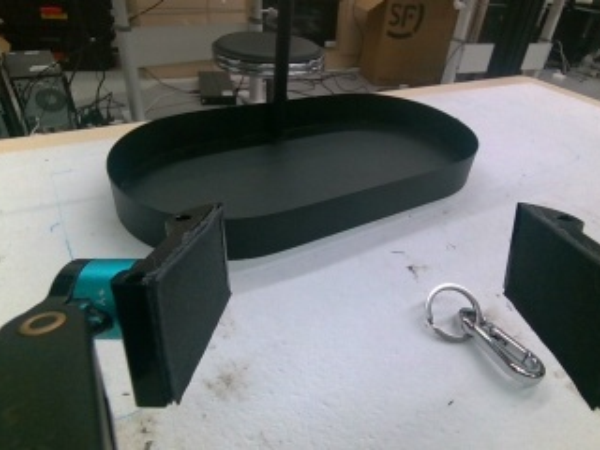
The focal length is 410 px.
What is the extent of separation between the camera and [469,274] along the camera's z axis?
24.4cm

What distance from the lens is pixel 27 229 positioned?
258 mm

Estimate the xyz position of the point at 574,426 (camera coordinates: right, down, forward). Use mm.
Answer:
(120, 88, 168)

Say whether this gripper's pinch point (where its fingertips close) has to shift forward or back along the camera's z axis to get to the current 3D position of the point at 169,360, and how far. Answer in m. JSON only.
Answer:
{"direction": "back", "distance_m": 0.038}

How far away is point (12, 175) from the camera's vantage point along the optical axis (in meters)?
0.307

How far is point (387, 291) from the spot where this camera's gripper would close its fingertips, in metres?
0.125

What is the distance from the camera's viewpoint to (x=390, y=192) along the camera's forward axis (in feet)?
0.902

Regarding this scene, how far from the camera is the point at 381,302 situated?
22.2 centimetres

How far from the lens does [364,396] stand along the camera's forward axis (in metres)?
0.177

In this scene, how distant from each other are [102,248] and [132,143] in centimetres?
9.1

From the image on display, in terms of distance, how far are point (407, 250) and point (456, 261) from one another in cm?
3.2

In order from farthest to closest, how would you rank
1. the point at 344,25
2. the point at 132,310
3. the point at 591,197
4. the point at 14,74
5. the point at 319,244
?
the point at 344,25 → the point at 14,74 → the point at 591,197 → the point at 319,244 → the point at 132,310

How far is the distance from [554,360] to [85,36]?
271.3cm

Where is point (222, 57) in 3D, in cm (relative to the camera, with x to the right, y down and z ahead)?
(-20.4, -44.4, 109.2)

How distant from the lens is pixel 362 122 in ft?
1.356

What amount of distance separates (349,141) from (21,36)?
256.7cm

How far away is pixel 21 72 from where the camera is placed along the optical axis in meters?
1.363

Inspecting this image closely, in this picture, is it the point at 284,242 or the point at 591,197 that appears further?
the point at 591,197

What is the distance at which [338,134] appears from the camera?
0.396 metres

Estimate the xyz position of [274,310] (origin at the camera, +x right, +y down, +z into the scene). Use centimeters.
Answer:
(-1.3, 4.5, 21.5)

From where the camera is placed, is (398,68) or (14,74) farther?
(398,68)

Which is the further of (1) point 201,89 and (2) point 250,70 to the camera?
(1) point 201,89

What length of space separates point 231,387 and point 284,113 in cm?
25.1

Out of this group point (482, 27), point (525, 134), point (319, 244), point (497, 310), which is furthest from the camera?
point (482, 27)

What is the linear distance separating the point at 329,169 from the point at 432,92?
0.279 metres

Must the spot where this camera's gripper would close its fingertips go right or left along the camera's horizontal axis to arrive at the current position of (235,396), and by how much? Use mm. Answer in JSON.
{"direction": "left", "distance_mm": 46}

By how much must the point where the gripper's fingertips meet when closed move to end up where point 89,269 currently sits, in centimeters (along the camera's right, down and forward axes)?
(-5.8, 0.1, -3.3)
